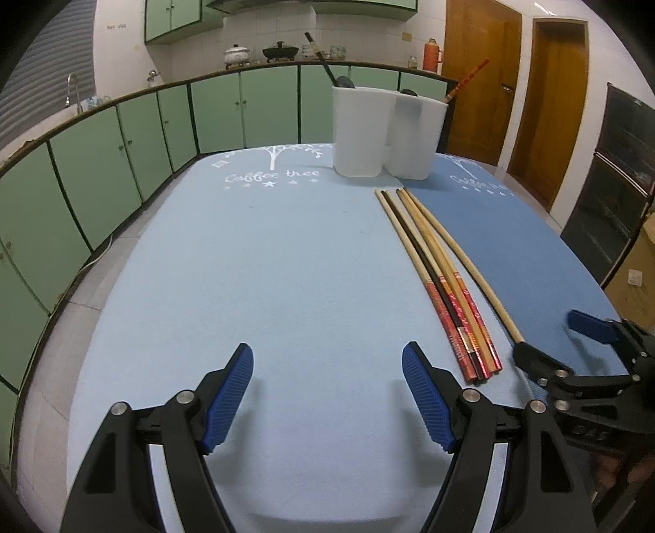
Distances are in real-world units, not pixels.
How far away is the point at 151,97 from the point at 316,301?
188.1 cm

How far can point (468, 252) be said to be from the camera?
0.705ft

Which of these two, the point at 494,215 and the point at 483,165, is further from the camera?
the point at 483,165

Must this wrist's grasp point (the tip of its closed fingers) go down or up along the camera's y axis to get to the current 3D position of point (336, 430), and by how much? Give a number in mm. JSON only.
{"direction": "down", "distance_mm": 43}

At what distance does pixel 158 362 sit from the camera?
0.129 metres

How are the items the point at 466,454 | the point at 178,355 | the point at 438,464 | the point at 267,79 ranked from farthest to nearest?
the point at 267,79, the point at 178,355, the point at 438,464, the point at 466,454

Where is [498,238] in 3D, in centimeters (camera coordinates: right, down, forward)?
(19.7, -4.6, 23.7)

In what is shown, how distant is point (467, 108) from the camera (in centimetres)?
178.9

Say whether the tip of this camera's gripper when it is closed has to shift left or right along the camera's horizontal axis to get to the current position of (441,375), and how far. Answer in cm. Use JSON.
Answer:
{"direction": "right", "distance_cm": 4.4}

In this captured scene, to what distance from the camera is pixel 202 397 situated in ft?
0.239

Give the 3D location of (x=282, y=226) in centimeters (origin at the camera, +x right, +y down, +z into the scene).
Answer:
(-4.2, -4.9, 23.0)

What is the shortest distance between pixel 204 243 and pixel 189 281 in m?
0.049

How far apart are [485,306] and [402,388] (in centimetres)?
10.1

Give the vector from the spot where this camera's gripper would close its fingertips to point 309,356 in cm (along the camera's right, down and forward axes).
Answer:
(-1.0, 1.1, 1.1)

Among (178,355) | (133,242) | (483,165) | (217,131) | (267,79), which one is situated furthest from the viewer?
(483,165)

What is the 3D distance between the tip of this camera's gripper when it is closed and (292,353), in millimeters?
25

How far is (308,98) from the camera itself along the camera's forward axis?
59.66 inches

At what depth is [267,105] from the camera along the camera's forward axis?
1.553 metres

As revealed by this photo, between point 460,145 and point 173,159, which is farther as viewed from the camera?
point 460,145

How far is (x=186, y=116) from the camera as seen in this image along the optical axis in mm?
1488

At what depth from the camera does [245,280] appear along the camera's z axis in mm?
182

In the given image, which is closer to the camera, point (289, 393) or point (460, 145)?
point (289, 393)

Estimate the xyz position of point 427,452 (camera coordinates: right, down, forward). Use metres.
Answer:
(0.052, 0.091, 0.100)

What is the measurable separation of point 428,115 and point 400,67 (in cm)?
169.7

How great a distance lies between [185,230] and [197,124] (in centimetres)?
211.7

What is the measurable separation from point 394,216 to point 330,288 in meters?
0.115

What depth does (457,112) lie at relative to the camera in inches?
72.49
